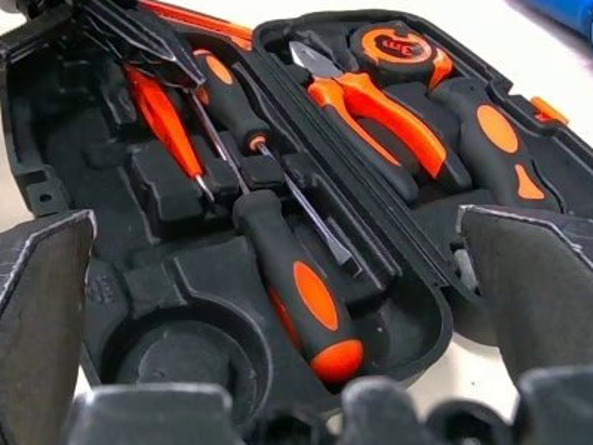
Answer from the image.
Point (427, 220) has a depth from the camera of 27.7 centimeters.
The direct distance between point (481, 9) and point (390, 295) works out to 37.3 centimeters.
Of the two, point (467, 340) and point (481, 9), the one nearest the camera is point (467, 340).
